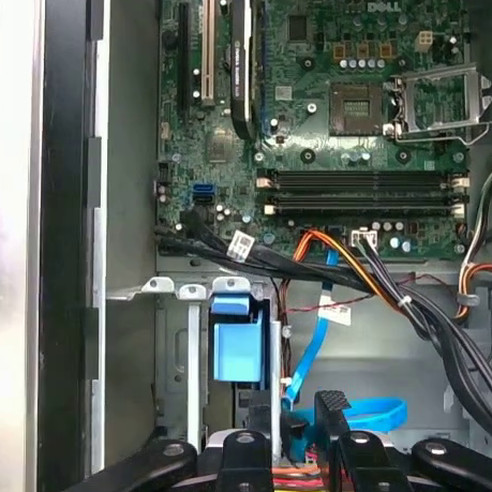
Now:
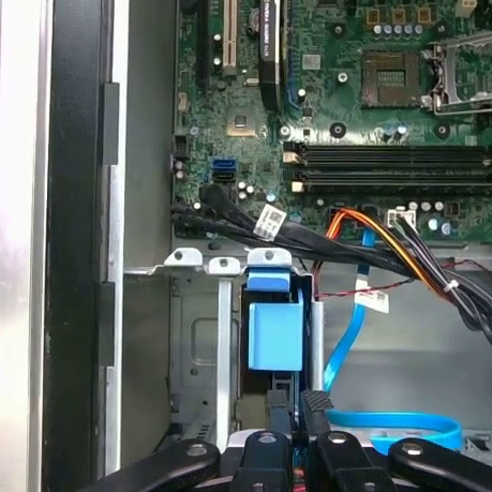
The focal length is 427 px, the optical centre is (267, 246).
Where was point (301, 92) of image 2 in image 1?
[273, 122]
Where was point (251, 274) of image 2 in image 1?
[216, 299]
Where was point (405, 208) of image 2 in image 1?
[368, 228]
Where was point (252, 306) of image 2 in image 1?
[216, 326]
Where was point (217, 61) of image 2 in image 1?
[196, 94]
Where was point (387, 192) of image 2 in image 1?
[352, 214]
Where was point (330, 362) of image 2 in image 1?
[298, 370]
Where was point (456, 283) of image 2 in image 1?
[409, 298]
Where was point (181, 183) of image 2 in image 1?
[164, 206]
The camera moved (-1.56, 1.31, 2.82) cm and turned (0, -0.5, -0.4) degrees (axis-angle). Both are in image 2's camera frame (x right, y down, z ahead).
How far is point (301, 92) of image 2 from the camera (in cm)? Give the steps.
Same point in image 1: (273, 122)
Lens distortion: small
Without the rotation = (273, 122) rotated by (0, 0.5, 0.4) degrees = (278, 122)
Shift in y = 122 - 92 = 30 px
Pixels from centre = 122 - 246 = -124 px
Depth = (focal length * move down - pixels from centre * move ahead) / shift = (427 * 1.31 - (-124) * 2.82) / 30 = (559.37 - (-349.68)) / 30 = 909.05 / 30 = 30.3 cm
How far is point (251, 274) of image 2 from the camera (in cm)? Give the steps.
Same point in image 1: (216, 299)
Lens distortion: small
Without the rotation = (216, 299) rotated by (0, 0.5, 0.4) degrees = (219, 299)
Shift in x = 219 - 251 = -32 px
Pixels from centre = 219 - 267 = -48 px
Depth = (focal length * move right - pixels from centre * move ahead) / shift = (427 * (-1.56) - (-48) * 2.82) / (-32) = (-666.12 - (-135.36)) / (-32) = -530.76 / (-32) = 16.6 cm
